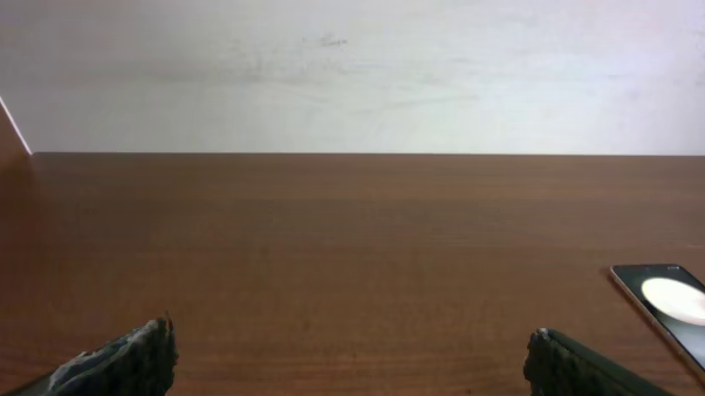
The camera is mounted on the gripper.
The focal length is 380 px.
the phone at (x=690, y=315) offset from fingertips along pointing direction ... 17.6 cm
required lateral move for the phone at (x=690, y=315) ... right
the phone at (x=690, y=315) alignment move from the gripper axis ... 27.9 cm to the right; 14.6 cm down
